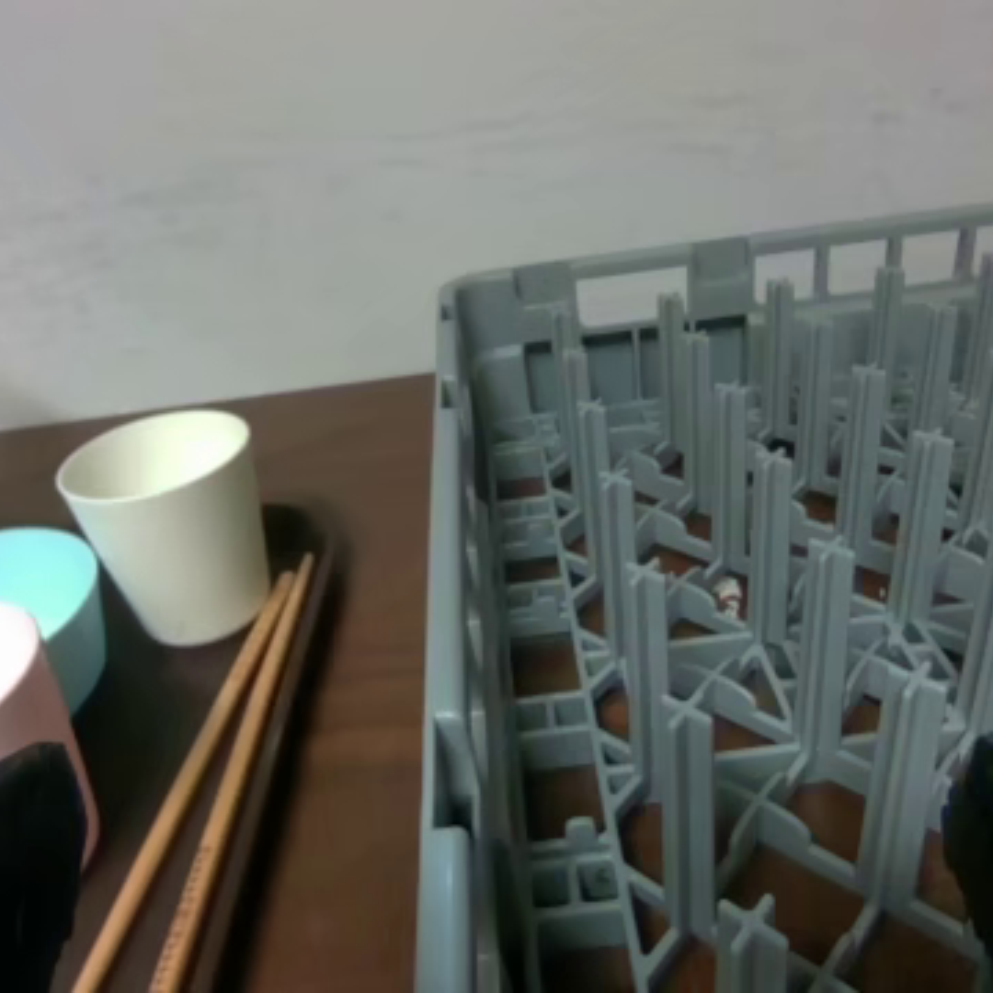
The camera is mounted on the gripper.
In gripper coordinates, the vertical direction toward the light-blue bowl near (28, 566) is down.
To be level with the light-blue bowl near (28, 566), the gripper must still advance 27 cm.
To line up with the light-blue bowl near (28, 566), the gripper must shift left.
